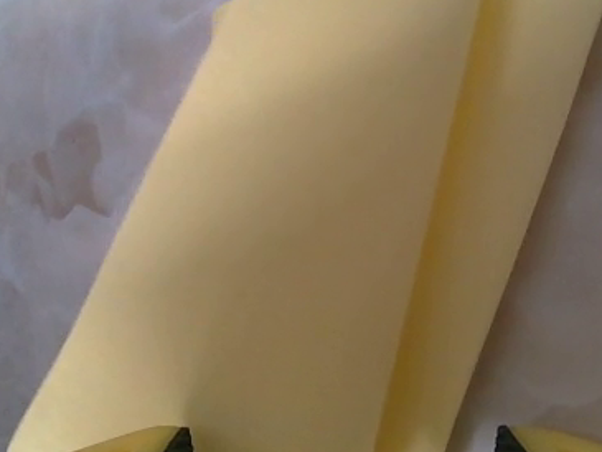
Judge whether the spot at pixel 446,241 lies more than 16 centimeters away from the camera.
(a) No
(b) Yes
(a)
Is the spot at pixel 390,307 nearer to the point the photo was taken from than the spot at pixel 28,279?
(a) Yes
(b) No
(a)
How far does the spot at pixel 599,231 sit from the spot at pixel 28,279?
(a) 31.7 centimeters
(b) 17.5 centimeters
(b)
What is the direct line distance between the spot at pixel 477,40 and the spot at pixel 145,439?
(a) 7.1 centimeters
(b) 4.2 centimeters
(a)
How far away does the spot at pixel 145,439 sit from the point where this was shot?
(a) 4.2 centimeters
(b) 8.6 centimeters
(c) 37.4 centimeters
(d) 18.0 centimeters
(b)
